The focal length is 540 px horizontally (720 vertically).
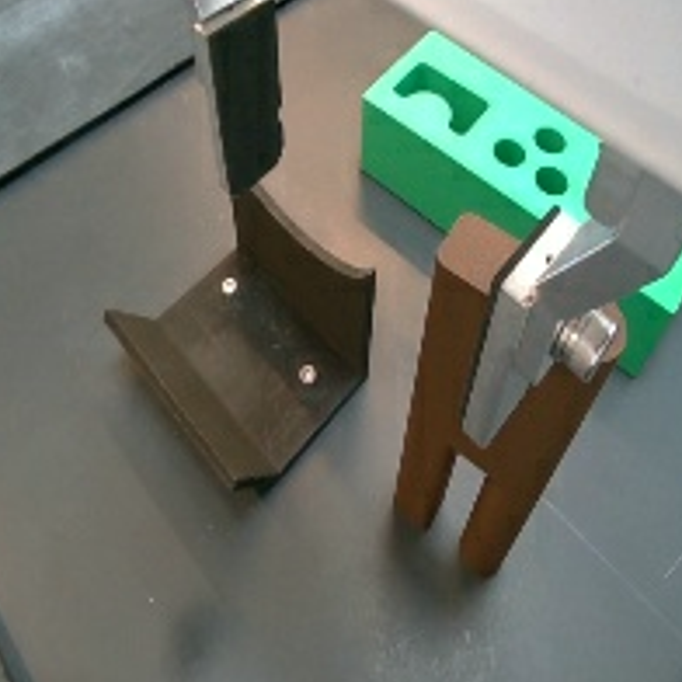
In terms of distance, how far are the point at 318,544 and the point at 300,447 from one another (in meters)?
0.044

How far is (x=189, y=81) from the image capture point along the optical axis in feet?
1.589

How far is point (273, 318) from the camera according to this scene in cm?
35.6

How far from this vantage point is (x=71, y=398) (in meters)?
0.333

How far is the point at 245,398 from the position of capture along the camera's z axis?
1.075 feet

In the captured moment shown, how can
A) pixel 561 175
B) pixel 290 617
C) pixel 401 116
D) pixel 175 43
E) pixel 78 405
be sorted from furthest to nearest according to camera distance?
pixel 175 43 > pixel 401 116 > pixel 561 175 > pixel 78 405 > pixel 290 617

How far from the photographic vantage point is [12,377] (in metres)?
0.339

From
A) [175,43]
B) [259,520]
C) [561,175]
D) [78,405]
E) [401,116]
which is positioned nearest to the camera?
[259,520]

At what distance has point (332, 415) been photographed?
1.080ft

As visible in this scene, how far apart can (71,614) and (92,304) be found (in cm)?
15.9

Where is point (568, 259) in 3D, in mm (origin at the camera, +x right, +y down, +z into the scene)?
(41, -11, 100)

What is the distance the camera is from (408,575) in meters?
0.287

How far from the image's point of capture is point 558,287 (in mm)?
103

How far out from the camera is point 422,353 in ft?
0.712

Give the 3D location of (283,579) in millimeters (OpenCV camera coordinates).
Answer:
(-31, 96, 285)

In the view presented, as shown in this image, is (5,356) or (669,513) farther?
(5,356)

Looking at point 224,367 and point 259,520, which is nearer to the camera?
point 259,520

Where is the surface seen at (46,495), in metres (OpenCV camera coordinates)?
(-0.168, 0.067, 0.303)

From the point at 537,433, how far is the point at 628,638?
0.145 meters

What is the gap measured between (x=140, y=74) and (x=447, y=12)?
0.449 meters

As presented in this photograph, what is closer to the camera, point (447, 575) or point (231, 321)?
point (447, 575)

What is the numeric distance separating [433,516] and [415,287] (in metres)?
0.132

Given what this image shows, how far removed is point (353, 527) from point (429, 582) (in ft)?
0.153
